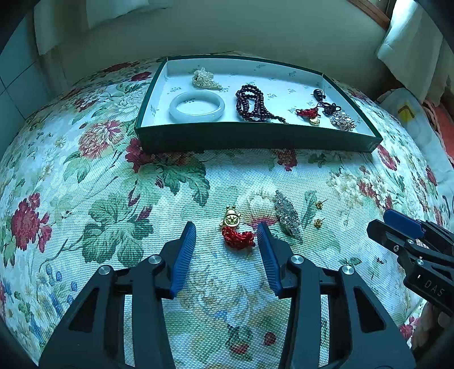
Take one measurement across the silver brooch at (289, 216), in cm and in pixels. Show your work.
Actual span ≈ 1.6 cm
Opposite edges: (278, 220), (297, 214)
Apparent span = √((297 - 278)² + (220 - 214)²) = 20 px
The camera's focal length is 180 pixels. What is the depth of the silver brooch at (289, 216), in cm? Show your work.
Distance from the camera = focal length · actual span / apparent span = 180 · 1.6 / 20 = 14.4 cm
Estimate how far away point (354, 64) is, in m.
0.437
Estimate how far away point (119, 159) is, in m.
0.156
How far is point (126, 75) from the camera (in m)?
0.311
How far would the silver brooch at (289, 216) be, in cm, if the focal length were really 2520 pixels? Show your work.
Distance from the camera = focal length · actual span / apparent span = 2520 · 1.6 / 20 = 201.6 cm
